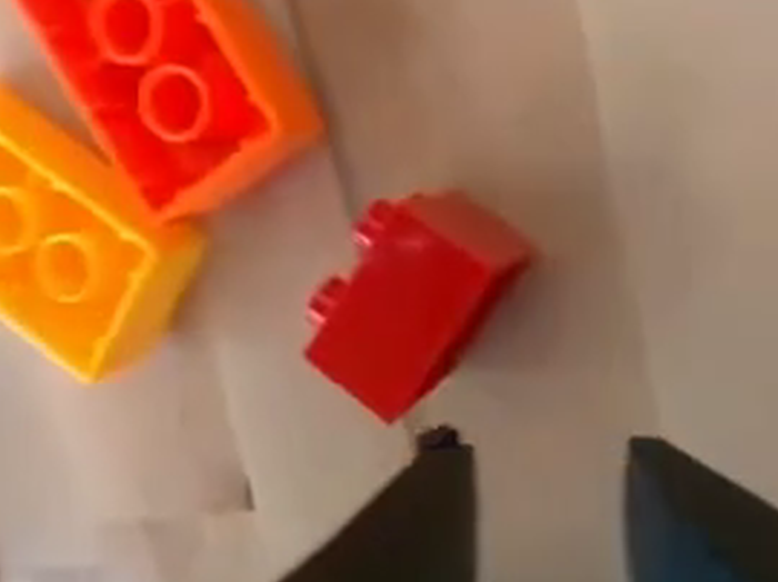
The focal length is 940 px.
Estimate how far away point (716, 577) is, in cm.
7.5
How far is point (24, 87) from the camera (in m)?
0.194
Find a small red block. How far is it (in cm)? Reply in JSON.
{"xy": [416, 301], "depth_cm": 14.7}
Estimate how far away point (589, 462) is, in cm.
17.8
